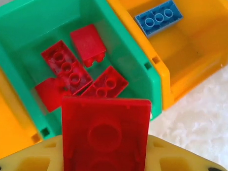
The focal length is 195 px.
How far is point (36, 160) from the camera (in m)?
0.067
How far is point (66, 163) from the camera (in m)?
0.069
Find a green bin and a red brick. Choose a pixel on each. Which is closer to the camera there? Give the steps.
Green bin: at (22, 19), depth ≈ 20.5 cm
Red brick: at (105, 127), depth ≈ 6.1 cm
Comparison: 6.1 < 20.5
Answer: red brick
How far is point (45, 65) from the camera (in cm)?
25.3
